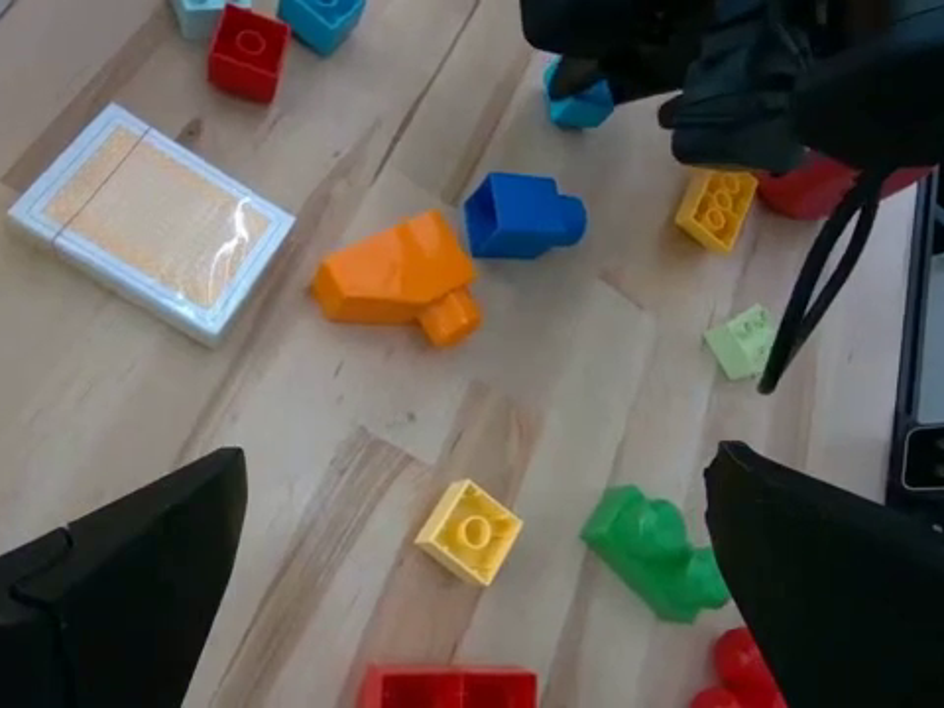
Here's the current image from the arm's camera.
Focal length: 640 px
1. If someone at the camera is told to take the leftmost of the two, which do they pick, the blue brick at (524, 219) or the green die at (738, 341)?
the blue brick
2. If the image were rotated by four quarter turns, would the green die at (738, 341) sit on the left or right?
right
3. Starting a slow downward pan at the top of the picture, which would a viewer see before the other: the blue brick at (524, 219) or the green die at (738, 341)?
the blue brick
